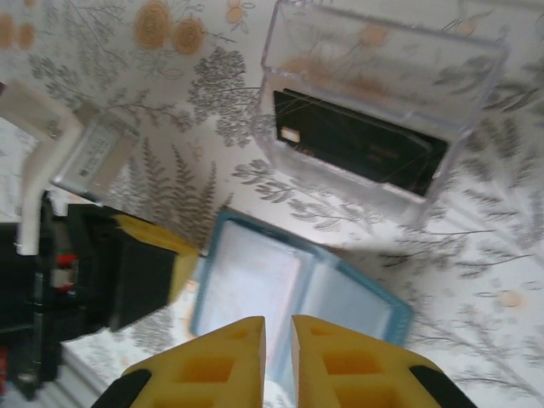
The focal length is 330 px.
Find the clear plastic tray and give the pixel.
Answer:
[382,51]

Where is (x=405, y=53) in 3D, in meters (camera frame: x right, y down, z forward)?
(0.076, -0.088, 0.193)

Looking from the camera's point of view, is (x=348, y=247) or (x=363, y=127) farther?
(x=348, y=247)

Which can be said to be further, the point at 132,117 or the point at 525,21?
the point at 132,117

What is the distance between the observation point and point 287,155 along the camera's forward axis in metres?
0.227

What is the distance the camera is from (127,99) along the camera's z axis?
287mm

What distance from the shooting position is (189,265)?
0.724ft

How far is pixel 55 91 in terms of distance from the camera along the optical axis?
1.075 ft

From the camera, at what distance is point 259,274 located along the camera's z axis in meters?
0.229

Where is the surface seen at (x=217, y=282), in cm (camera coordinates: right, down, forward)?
(-4.3, 5.9, 24.7)

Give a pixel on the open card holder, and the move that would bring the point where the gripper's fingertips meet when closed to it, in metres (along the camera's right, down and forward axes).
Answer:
[280, 290], offset (0.003, 0.022, 0.128)

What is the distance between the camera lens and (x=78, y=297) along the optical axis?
0.508 ft

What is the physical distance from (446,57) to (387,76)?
0.032m

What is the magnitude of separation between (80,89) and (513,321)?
38.2 centimetres

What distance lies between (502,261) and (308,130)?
0.127 meters

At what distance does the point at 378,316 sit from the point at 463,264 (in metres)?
0.056

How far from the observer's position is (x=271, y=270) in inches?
8.83

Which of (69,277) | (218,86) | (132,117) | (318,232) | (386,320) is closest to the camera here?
(69,277)

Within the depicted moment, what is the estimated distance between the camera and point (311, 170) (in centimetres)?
22.0
